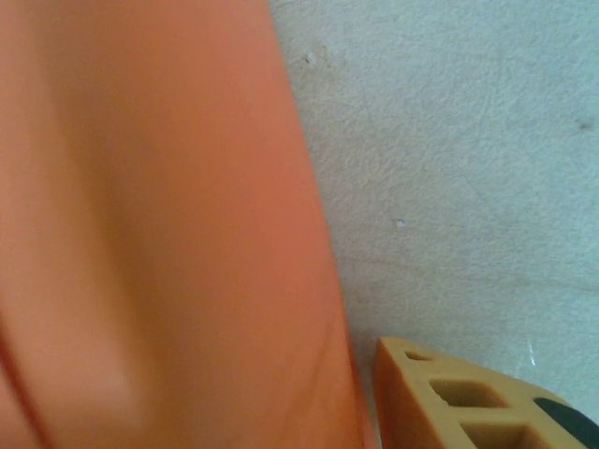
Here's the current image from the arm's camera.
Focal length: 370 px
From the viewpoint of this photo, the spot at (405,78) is 0.081 meters away.
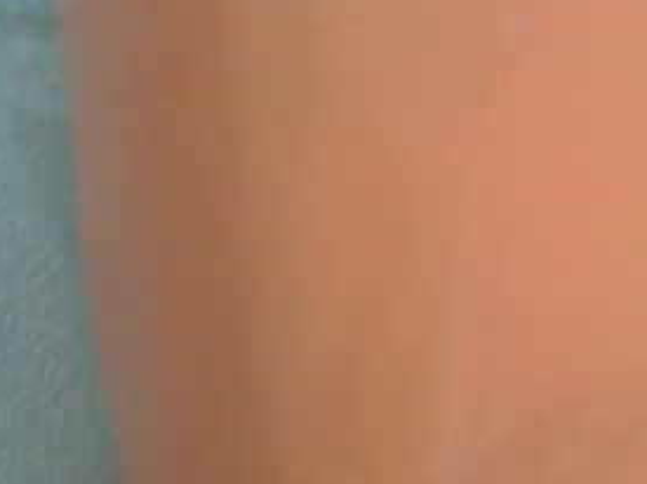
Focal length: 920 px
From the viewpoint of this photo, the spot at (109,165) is 0.109 meters away.
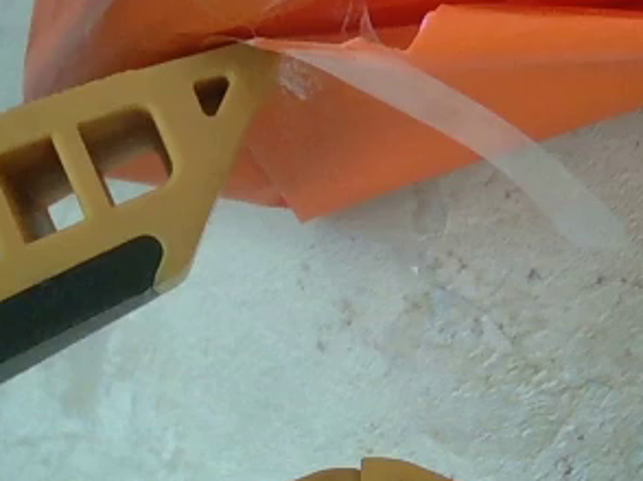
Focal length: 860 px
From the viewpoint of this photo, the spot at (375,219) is 0.185 meters away.
